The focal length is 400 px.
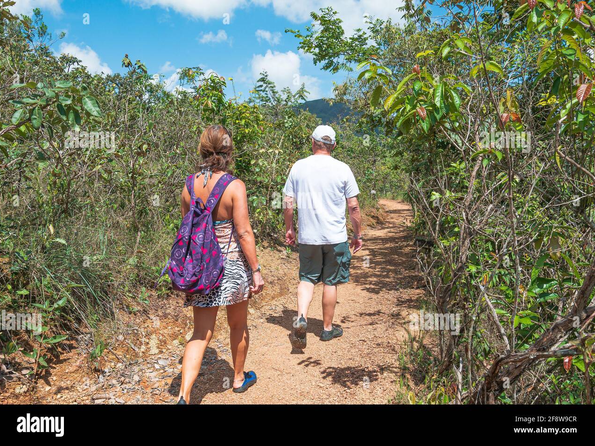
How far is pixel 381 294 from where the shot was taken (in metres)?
5.22

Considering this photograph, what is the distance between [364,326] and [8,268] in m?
3.16

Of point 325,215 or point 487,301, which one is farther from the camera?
point 325,215

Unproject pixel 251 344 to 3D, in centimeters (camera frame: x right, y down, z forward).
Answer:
(-43, 114, 381)

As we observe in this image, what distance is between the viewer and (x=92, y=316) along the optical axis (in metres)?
3.25

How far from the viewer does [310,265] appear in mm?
3651

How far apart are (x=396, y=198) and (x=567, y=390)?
14.2 metres

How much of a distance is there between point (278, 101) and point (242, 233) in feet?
18.8

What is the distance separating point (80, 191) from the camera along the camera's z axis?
420 centimetres

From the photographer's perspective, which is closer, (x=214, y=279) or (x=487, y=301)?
(x=487, y=301)

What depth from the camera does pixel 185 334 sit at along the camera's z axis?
3.79 metres

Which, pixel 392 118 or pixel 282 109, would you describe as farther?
pixel 282 109

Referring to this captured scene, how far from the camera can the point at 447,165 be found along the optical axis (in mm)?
4831

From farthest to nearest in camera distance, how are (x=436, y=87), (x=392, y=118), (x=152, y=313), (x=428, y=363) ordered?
(x=392, y=118) > (x=152, y=313) > (x=428, y=363) > (x=436, y=87)

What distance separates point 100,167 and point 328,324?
101 inches

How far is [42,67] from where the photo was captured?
200 inches

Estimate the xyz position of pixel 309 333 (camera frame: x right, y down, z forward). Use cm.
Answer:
(12, 109, 399)

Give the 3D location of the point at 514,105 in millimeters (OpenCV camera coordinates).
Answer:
(1291, -697, 2401)

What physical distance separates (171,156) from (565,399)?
192 inches

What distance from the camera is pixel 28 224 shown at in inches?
139

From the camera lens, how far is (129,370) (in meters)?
3.15

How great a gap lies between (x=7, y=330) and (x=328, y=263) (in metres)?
2.50
